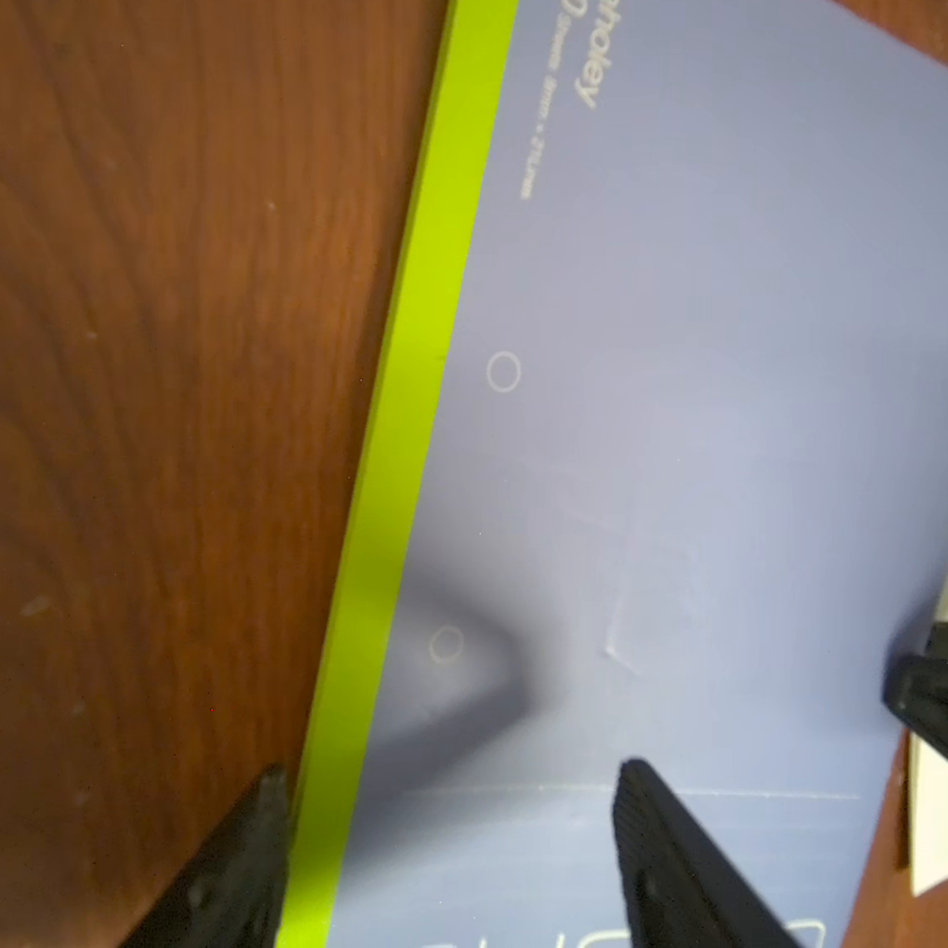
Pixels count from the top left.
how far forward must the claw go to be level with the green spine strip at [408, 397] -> 1.2in
